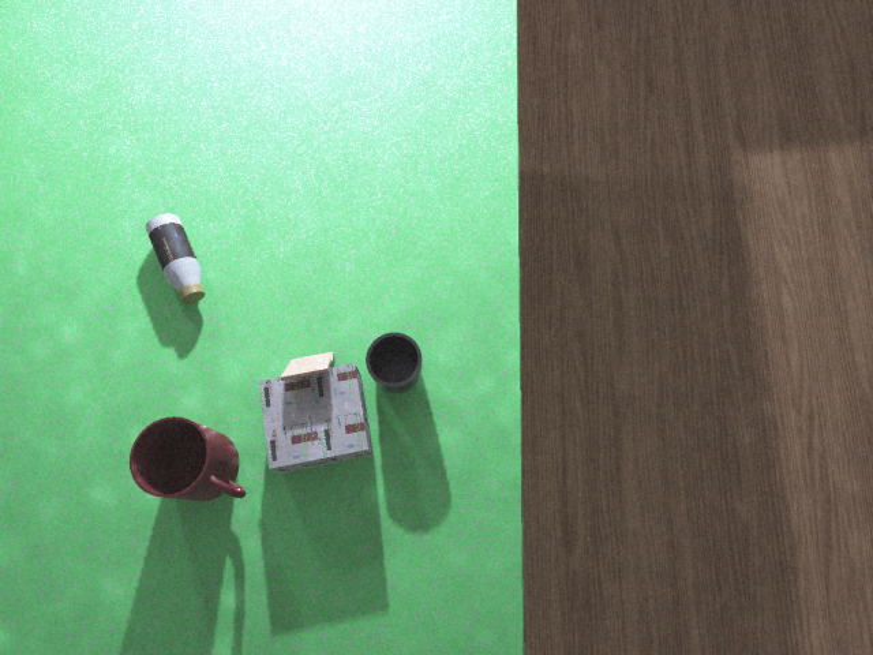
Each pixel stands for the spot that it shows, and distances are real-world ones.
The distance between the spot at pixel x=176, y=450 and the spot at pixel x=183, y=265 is 24 cm.
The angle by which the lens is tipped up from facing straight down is 17 degrees.
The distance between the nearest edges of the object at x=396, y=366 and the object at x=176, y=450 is 19 cm.
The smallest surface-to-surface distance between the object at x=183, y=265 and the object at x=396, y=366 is 25 cm.
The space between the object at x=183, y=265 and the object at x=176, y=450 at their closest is 17 cm.
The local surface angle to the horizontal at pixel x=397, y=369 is 0 degrees.
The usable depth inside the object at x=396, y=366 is 6 cm.
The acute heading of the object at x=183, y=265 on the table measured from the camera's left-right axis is 63 degrees.
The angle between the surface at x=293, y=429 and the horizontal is 0 degrees.
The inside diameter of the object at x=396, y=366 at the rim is 6 cm.
